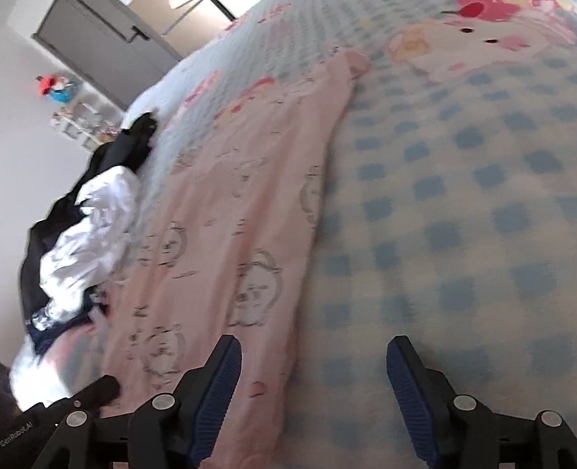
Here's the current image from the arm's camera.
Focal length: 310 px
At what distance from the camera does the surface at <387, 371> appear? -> 0.105 m.
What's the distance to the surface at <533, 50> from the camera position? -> 0.142 m.
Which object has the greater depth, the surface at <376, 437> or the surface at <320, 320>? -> The surface at <320, 320>.
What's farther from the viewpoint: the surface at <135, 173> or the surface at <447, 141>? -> The surface at <135, 173>.
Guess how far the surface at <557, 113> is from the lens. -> 0.107 m.
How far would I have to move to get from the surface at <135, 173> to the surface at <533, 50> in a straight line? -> 0.711 m.
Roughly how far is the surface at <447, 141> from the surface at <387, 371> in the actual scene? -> 0.122 m.
